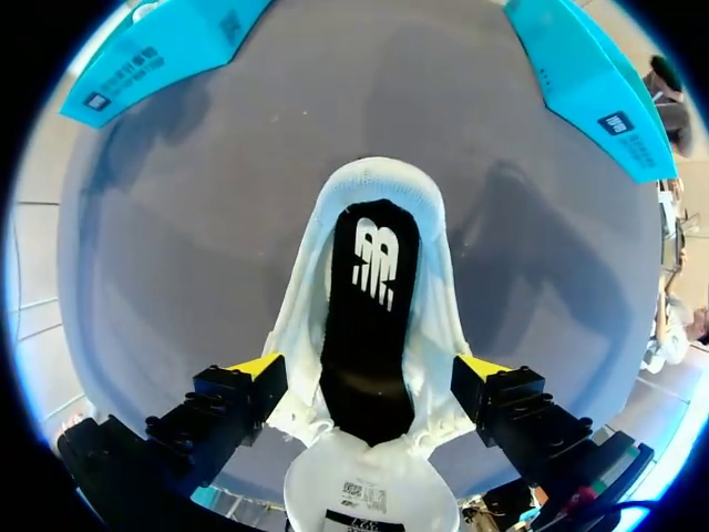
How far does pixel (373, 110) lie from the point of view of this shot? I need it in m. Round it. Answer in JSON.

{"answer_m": 0.18}

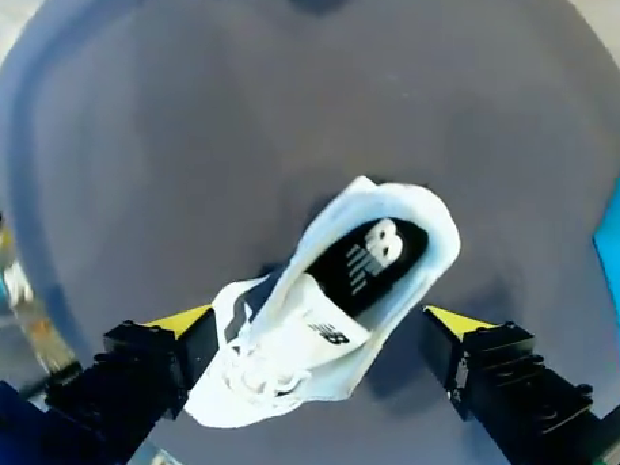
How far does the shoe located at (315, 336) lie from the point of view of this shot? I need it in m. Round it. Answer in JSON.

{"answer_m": 0.17}

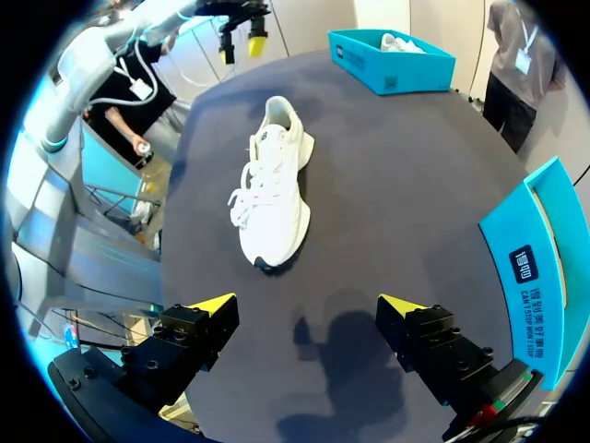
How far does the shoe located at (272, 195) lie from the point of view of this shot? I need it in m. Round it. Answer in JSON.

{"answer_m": 0.26}

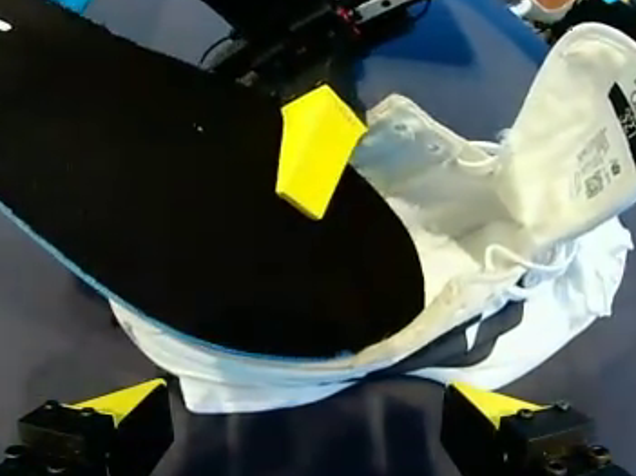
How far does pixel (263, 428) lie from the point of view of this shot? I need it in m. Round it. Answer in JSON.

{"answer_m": 0.18}

